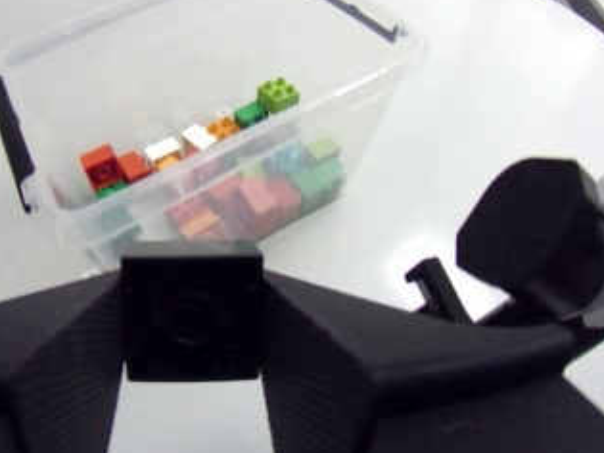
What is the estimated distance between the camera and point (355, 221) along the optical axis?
16.19 inches

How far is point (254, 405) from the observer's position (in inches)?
12.34

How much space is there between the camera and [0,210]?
0.367 metres

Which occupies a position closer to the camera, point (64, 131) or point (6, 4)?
point (64, 131)

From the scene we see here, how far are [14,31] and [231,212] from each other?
458mm

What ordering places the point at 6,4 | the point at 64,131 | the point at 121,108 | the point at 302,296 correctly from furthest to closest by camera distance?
1. the point at 6,4
2. the point at 121,108
3. the point at 64,131
4. the point at 302,296

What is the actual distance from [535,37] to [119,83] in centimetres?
69.9

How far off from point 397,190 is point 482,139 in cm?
15.0

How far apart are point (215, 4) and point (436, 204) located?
11.26 inches

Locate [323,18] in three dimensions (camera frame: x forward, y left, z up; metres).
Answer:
(0.356, -0.026, 0.181)

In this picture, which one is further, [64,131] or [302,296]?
[64,131]

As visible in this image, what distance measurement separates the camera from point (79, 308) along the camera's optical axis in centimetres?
6.3

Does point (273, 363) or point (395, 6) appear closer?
point (273, 363)

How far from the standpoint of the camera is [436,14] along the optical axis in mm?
640

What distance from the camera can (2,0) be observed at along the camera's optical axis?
41.5cm

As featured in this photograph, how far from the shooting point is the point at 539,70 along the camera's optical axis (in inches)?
23.31

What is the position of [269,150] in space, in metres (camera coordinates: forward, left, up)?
(0.234, 0.017, 0.041)

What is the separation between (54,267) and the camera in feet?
1.137

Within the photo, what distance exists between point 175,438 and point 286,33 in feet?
1.223

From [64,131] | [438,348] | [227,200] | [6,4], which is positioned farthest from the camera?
[6,4]

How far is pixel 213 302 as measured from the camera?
96mm

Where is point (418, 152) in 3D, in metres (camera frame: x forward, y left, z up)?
(0.467, -0.132, 0.077)

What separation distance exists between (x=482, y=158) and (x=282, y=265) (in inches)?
10.61
